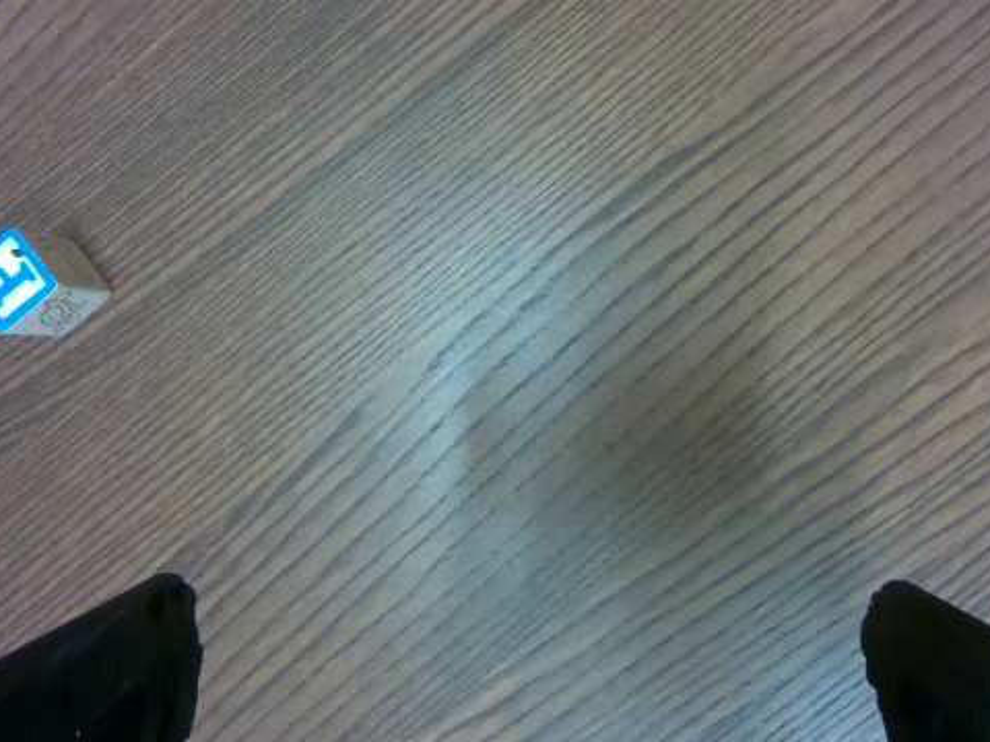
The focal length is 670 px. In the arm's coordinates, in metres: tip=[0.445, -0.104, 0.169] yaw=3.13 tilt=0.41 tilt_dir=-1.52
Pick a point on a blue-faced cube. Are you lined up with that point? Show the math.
Blue-faced cube: pixel (31, 281)
Spot straight below the gripper: (560, 447)
Error right in the picture ≈ -0.199 m
Error up in the picture ≈ 0.063 m
Picture right, in the arm's axes = (cos(yaw), sin(yaw)) = (cos(3.13), sin(3.13)) = (-1.000, 0.012)
Picture up, in the arm's axes = (-sin(yaw), cos(yaw)) = (-0.012, -1.000)
Move = error right · picture right + error up · picture up = -0.199 · (-1.000, 0.012) + 0.063 · (-0.012, -1.000) = (0.198, -0.065) m
Goal = tip + move = (0.445, -0.104) + (0.198, -0.065) = (0.643, -0.169) m
Length of the move = √(0.198² + (-0.065)²) = 0.208 m
Lined up (within 0.02 m)? 0.208 ≥ 0.02, so no
